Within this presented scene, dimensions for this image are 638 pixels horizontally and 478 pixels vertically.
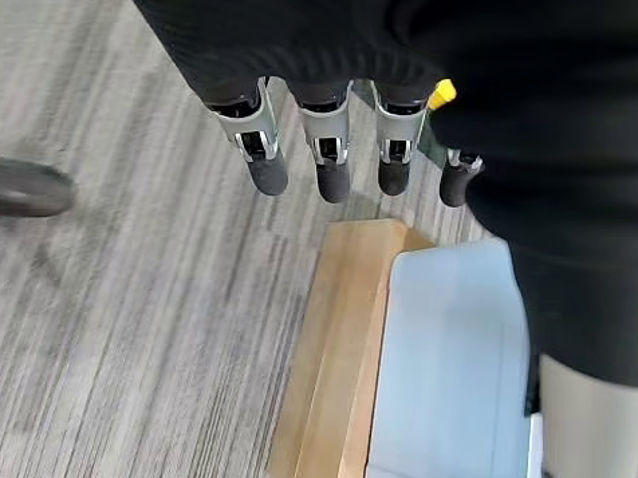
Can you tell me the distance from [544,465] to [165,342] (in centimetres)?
51.0

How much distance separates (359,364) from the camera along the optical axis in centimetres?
51.9

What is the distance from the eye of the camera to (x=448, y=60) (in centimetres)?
6.0

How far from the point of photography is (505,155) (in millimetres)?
56

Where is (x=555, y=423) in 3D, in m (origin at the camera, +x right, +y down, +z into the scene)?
(0.038, 0.030, 0.063)

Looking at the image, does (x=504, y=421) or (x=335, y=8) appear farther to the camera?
(x=504, y=421)

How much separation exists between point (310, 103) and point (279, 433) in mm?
546

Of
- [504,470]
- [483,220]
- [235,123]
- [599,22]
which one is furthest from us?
[504,470]

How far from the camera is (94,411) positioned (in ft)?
1.562

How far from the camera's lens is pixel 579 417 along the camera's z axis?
5.8cm

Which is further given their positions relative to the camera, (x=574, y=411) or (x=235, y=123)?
(x=235, y=123)

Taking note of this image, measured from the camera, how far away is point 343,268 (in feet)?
2.018

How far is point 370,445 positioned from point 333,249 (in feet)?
0.961

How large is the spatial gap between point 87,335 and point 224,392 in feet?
0.569

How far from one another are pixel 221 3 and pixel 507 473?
0.387 meters

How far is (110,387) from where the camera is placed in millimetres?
486

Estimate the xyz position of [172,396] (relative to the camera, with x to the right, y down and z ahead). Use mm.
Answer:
(-179, 194, 514)

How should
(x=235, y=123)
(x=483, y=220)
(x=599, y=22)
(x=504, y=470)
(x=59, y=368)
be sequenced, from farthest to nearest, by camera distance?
(x=59, y=368) > (x=504, y=470) > (x=235, y=123) > (x=483, y=220) > (x=599, y=22)

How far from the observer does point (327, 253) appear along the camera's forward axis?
65.7 cm

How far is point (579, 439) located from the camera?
0.193 ft

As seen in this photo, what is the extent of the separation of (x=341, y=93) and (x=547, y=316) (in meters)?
0.100

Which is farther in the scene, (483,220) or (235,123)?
(235,123)

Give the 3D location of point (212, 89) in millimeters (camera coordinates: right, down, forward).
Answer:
(-27, -38, 115)
